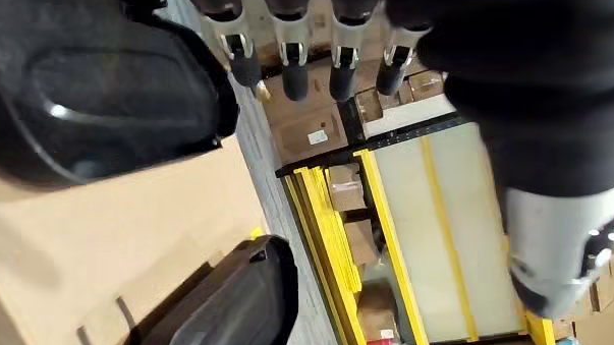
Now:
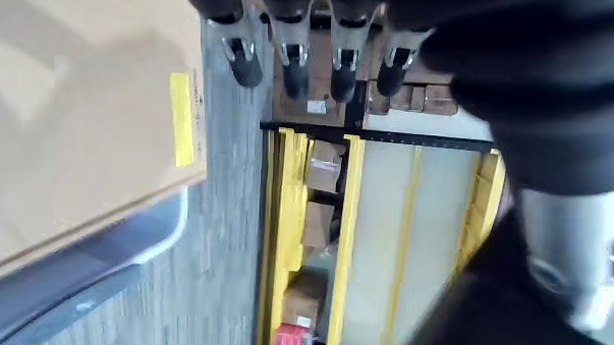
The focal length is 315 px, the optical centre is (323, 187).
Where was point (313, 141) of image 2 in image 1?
[327, 170]
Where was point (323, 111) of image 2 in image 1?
[324, 138]
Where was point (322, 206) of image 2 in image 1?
[358, 223]
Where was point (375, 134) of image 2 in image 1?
[379, 140]
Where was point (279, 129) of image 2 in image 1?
[294, 171]
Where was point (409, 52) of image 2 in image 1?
on the gripper
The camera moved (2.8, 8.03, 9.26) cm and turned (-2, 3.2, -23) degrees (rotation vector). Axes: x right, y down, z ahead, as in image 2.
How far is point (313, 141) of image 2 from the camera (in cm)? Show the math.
Match in image 1: (327, 170)
Lens distortion: small
Corrected for the turn = (327, 170) rotated by (2, -3.2, 23) degrees = (318, 159)
Shift in y = 159 − 141 = 18 px
Pixels from centre = 159 − 187 = -28 px
Depth = (focal length × move down − pixels from centre × move ahead) / shift = (315 × 8.03 − (-28) × 9.26) / 18 = (2529.45 − (-259.28)) / 18 = 2788.73 / 18 = 154.9 cm
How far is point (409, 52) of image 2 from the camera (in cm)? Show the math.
Match in image 1: it moves with the camera, so can't triangulate
Estimated depth ≈ 17.5 cm
